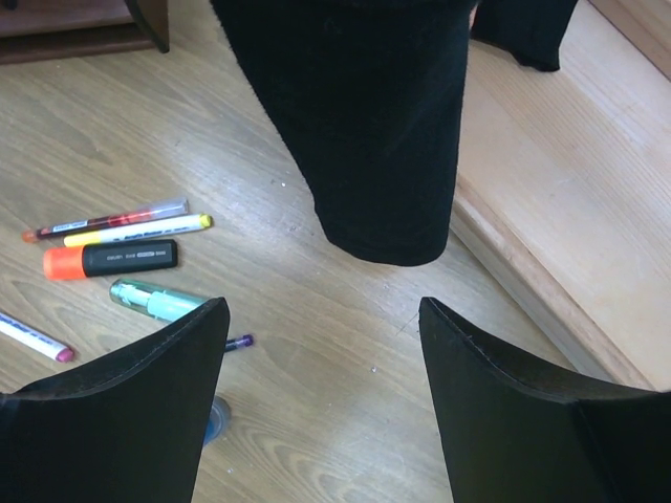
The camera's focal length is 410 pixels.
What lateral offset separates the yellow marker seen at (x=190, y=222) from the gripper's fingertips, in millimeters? left by 115 millimeters
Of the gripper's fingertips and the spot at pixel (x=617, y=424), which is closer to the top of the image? the gripper's fingertips
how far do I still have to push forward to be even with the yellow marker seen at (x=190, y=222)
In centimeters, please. 15.9 centimeters
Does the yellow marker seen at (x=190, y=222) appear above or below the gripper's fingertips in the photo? above
